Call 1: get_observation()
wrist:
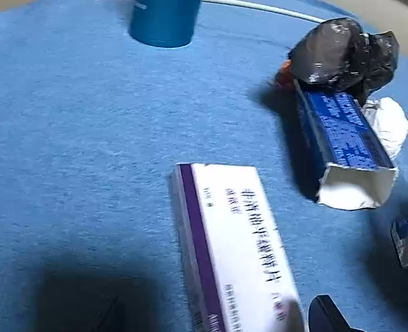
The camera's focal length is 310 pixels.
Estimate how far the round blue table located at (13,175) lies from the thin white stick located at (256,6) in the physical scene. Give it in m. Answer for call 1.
0.422 metres

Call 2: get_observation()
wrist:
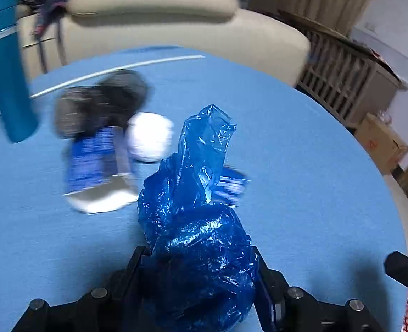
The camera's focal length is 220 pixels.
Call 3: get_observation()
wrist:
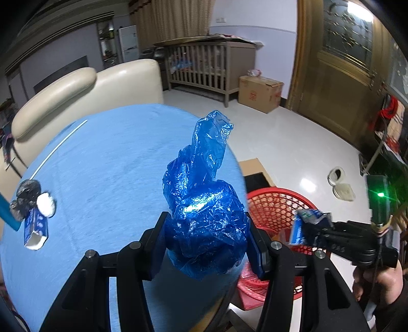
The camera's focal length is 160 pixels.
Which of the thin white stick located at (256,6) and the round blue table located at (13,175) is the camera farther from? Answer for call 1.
the thin white stick

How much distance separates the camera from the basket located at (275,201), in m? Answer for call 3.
0.322 metres

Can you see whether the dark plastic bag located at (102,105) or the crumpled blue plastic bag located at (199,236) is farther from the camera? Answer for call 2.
the dark plastic bag

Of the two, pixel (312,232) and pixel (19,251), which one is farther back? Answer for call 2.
pixel (312,232)

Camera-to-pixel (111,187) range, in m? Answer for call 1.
0.167 metres

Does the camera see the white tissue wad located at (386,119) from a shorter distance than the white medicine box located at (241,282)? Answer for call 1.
no

